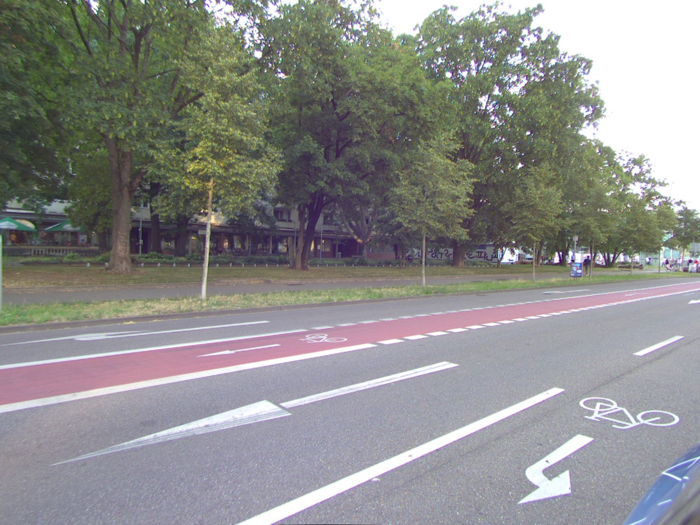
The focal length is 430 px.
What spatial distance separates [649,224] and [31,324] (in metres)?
44.1

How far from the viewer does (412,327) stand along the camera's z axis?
30.5ft

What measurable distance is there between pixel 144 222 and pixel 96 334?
45.7 metres

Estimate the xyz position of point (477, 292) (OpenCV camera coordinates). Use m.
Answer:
(5.52, 1.25, 19.20)

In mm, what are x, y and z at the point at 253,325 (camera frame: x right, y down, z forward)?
(-2105, 1305, 9333)

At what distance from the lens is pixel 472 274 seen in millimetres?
29345

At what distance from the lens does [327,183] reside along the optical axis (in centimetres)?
1755

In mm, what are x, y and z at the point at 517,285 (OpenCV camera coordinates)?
(8303, 1108, 22106)

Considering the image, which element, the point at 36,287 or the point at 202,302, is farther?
the point at 36,287

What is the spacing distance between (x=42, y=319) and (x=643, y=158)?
216 feet

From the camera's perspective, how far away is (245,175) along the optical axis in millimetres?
11213

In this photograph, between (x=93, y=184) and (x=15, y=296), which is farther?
(x=93, y=184)

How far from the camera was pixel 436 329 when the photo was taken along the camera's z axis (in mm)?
9135

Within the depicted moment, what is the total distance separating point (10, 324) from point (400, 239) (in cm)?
2393

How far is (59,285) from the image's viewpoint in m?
13.4

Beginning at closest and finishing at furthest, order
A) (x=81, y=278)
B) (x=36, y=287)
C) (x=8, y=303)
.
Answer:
(x=8, y=303)
(x=36, y=287)
(x=81, y=278)

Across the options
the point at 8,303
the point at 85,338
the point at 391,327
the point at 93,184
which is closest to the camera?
the point at 85,338

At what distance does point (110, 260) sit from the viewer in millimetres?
17320

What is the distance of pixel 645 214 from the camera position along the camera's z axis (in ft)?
125

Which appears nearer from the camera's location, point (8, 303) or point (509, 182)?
point (8, 303)

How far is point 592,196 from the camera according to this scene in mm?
39047

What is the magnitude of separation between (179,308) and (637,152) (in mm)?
64230

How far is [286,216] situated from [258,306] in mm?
53074
